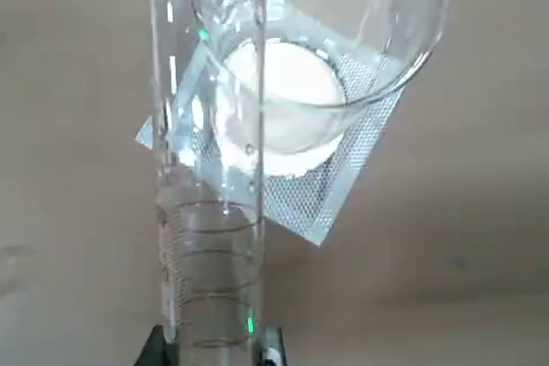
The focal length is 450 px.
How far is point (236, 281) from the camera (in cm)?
12.2
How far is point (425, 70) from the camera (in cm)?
41.2
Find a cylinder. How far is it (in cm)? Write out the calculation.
Position in the image: (208, 113)
Endpoints: (159, 225), (262, 225)
Apparent size = 262 - 159 = 103 px
Actual size ≈ 2.8 cm
Distance from the camera = focal length · actual size / apparent size = 450 · 2.8 / 103 = 12.2 cm
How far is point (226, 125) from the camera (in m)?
0.113
